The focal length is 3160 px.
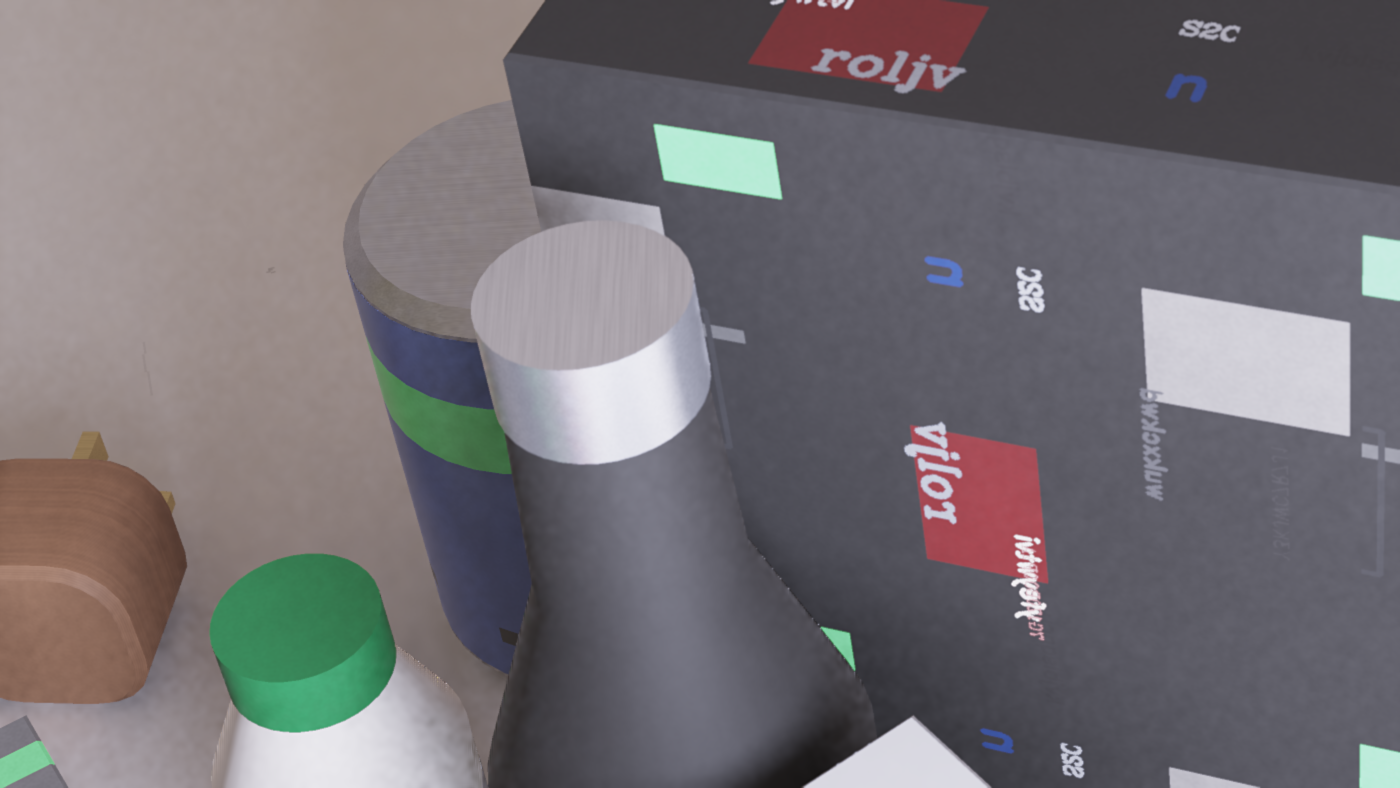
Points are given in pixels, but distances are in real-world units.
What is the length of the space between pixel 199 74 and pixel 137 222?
0.205 feet

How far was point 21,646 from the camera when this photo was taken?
26.98 inches

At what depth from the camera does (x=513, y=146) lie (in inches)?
25.35

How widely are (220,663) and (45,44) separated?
0.39 m

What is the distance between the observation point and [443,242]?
0.62 metres

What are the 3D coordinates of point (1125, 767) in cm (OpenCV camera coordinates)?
(6.7, 5.9, 49.6)

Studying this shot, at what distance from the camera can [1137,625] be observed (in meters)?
0.47

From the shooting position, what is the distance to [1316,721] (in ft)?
1.54

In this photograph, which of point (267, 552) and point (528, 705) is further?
point (267, 552)

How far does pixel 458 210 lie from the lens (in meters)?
0.63

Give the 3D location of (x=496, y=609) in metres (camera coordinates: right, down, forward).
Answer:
(-0.043, 0.045, 0.666)

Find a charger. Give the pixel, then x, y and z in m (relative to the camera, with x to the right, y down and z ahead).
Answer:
[83,576], at (-0.130, 0.039, 0.669)

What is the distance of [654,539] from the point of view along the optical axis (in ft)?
1.42

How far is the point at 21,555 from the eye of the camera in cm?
67.2

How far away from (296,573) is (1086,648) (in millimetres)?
147

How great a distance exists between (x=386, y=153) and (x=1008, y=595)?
385 millimetres

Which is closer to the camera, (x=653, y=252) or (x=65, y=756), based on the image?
(x=653, y=252)

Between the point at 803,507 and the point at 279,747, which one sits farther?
the point at 279,747
